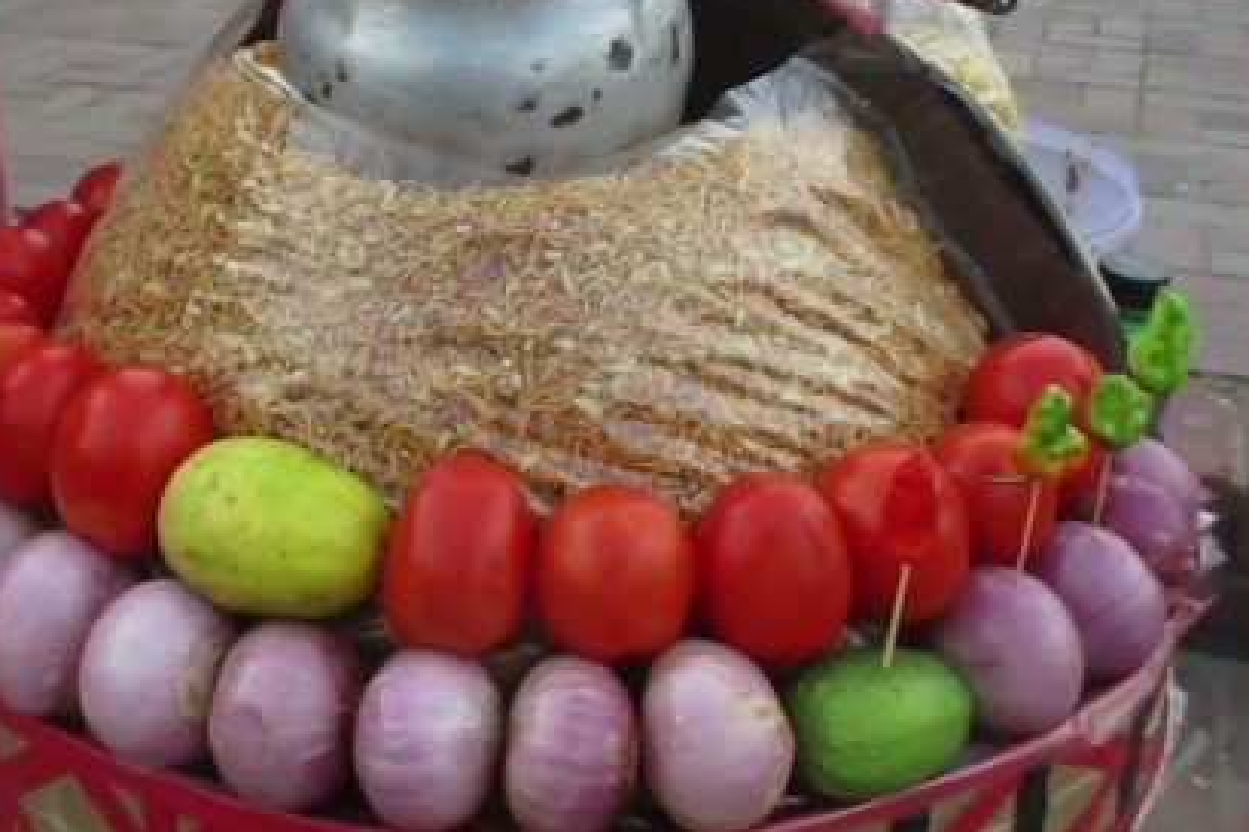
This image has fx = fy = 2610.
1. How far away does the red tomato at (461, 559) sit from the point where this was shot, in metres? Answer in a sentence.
Measured from the camera, the red tomato at (461, 559) is 0.941 metres away.
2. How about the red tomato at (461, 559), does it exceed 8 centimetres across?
no
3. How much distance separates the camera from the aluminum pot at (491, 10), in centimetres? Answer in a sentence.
The camera is separated from the aluminum pot at (491, 10) by 102.1 centimetres.
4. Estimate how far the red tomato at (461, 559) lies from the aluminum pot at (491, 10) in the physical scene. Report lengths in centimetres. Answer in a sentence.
As the crow flies, the aluminum pot at (491, 10) to the red tomato at (461, 559) is 22.2 centimetres.
